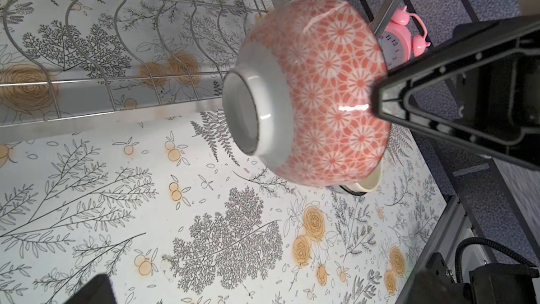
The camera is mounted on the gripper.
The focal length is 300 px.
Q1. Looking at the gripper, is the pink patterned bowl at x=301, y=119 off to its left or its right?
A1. Right, as far as I can tell.

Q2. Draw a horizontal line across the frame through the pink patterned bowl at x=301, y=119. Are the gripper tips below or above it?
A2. The gripper tips appear below the pink patterned bowl at x=301, y=119 in the frame.

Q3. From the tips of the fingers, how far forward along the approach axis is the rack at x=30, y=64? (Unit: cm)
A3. About 17.7 centimetres.

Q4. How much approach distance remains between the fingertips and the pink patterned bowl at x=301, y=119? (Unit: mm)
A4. Something like 67 millimetres.

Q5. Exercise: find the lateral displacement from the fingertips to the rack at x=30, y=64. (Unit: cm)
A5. Roughly 18.7 centimetres to the left for the rack at x=30, y=64.

